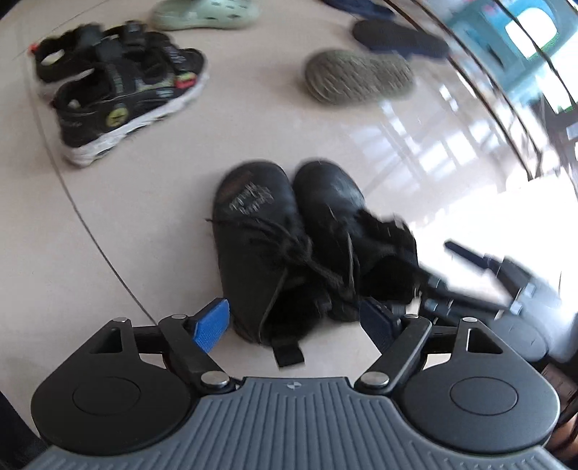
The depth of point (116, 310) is 20.4 cm.
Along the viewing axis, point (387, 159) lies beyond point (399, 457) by 30.5 cm.
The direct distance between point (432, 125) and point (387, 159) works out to 16.2 cm.
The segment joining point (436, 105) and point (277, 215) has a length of 42.8 cm.
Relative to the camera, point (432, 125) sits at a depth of 40.2 cm.
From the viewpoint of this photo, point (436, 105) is 42.7 cm away.
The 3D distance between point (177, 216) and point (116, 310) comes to 10.8 cm.
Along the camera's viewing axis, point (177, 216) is 24.1 cm out.
